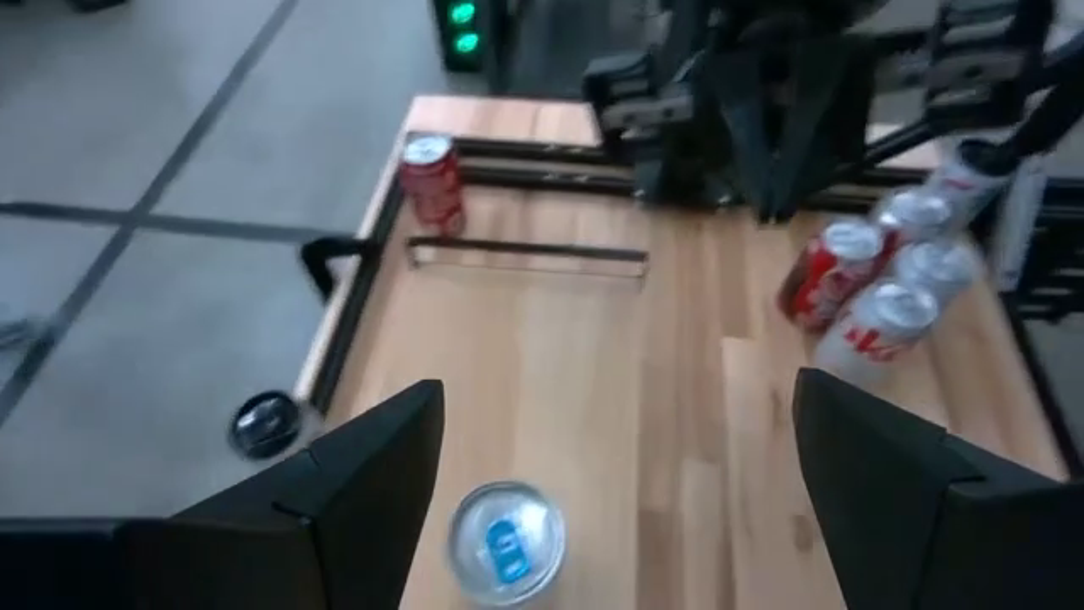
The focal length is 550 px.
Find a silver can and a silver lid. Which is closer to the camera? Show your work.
Silver can: pixel (505, 536), depth ≈ 36.3 cm
Silver lid: pixel (427, 149), depth ≈ 60.8 cm
Compare the depths: 36.3 < 60.8
Closer: silver can
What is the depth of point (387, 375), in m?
0.592
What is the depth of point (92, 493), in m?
1.348
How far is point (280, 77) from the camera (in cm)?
233.5
